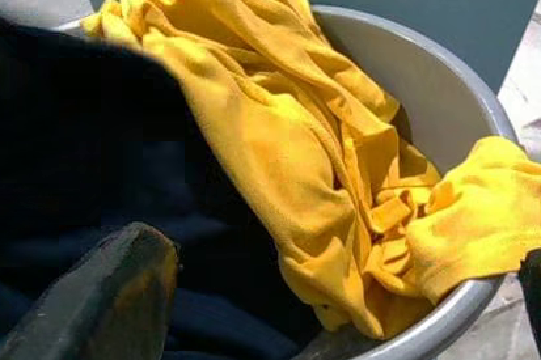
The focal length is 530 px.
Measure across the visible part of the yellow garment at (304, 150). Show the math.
Physical size ≈ 26.5 cm
Endpoints: (104, 2), (475, 276)
Apparent size = √((475 − 104)² + (276 − 2)²) = 461 px
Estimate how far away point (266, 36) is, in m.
0.337
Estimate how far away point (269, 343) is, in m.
0.276
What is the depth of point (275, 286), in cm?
29.1
